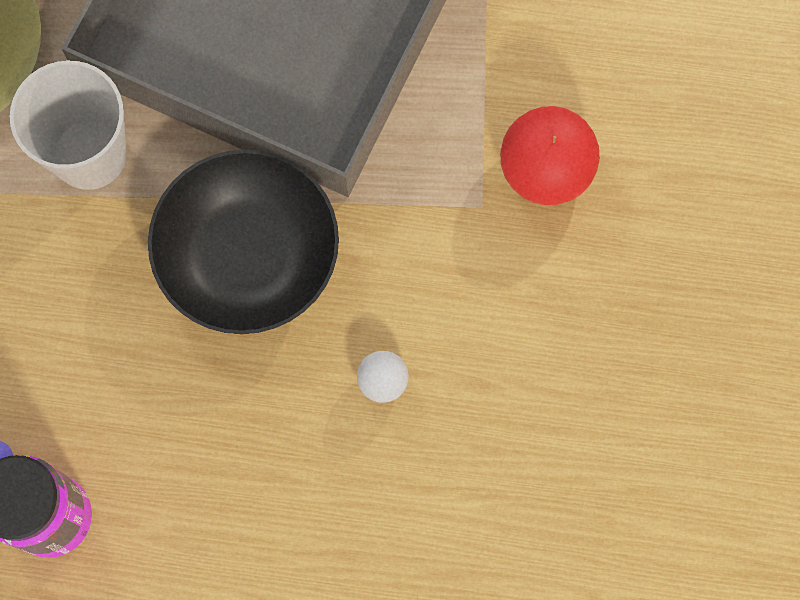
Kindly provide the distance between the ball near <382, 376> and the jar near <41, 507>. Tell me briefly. I'd say 0.27 metres.
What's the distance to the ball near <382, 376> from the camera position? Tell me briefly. The ball near <382, 376> sits about 1.30 metres away.
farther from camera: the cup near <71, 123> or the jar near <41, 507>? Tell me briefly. Looks like the cup.
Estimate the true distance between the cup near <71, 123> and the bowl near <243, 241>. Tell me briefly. 0.17 metres
